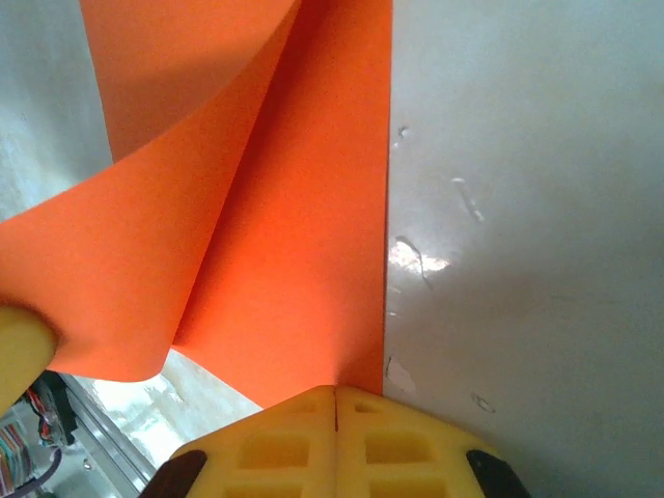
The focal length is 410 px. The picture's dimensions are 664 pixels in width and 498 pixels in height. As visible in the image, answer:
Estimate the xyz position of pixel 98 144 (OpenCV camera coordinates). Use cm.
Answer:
(-7.9, -3.7, 13.7)

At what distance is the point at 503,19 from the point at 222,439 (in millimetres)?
73

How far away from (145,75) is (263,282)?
62 mm

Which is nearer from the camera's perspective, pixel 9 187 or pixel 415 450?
pixel 415 450

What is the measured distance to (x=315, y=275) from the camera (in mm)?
85

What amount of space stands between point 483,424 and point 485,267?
29 mm

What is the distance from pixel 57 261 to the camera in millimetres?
78

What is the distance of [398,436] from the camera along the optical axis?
71 millimetres

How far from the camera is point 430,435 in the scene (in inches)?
2.71

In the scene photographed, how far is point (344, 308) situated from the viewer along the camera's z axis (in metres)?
0.08

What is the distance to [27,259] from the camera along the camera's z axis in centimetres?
7.7

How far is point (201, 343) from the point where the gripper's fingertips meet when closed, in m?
0.05

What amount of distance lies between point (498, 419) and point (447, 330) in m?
0.02

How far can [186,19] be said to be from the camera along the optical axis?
0.286 feet

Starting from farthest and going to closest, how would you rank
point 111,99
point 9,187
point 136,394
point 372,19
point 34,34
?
1. point 9,187
2. point 136,394
3. point 34,34
4. point 111,99
5. point 372,19

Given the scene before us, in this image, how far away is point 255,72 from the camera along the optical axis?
7.1 centimetres

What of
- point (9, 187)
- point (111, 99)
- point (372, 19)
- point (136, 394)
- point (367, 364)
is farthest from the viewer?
point (9, 187)

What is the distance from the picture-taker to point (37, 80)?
0.504 feet

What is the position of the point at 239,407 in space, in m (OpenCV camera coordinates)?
(-0.029, 0.048, 0.128)

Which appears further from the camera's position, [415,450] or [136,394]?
[136,394]

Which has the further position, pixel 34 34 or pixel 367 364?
pixel 34 34

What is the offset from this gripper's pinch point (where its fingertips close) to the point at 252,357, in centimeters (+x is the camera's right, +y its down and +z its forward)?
(-2.2, -0.7, 1.7)

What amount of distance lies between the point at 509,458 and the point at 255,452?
4.3 centimetres

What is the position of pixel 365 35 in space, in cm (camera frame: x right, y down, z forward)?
(0.5, -3.3, 6.1)

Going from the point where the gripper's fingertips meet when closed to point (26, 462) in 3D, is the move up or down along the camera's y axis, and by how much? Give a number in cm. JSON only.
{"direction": "down", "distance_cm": 32.3}

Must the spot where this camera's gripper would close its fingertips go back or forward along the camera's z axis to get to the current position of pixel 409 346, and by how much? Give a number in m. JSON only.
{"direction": "back", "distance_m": 0.018}
